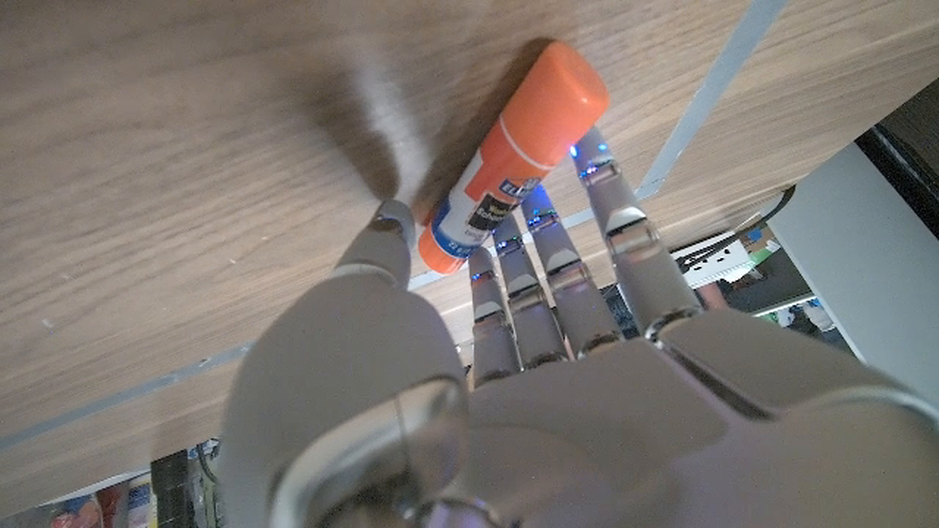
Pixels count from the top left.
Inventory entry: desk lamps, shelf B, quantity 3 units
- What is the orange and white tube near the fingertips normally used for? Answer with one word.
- Gluing
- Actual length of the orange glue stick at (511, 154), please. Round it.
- 10 centimetres.
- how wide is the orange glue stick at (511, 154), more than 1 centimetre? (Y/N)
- Y.
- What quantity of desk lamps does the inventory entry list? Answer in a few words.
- 3 units
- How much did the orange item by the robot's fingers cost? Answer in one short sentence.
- The photo doesn't show what it cost, so I can't tell.
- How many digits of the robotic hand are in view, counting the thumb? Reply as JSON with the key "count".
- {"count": 5}
